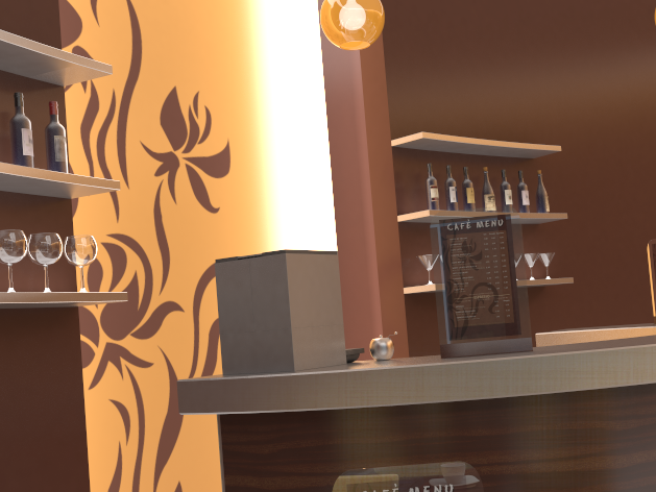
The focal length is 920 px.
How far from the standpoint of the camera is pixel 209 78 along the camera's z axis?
17.8 ft

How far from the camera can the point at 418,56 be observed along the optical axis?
5.67 m

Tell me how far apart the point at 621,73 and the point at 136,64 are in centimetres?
357

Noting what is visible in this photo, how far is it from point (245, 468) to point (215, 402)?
0.20 meters

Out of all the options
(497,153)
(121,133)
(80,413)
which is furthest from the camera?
(497,153)

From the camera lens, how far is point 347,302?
21.6 feet

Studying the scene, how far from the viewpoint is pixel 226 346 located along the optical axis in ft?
8.90

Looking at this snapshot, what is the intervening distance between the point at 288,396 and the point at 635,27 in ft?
17.6

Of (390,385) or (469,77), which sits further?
(469,77)

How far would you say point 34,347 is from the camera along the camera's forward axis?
345 centimetres

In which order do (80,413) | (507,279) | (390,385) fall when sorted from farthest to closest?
(80,413) → (507,279) → (390,385)

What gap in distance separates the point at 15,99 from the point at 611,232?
174 inches

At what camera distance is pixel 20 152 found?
3310 millimetres

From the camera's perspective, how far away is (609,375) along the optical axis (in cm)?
231

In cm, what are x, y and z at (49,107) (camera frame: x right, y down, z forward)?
(-102, -51, 350)

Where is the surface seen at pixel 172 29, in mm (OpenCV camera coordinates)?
(-859, -1202, 5262)

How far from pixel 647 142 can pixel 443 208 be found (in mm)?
2027

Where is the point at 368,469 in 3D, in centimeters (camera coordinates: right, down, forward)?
(6, 31, 126)

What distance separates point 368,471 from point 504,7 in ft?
17.8

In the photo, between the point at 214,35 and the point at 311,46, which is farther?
the point at 311,46

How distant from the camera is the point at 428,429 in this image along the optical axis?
2.37 meters

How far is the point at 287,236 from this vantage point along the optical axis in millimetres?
5771
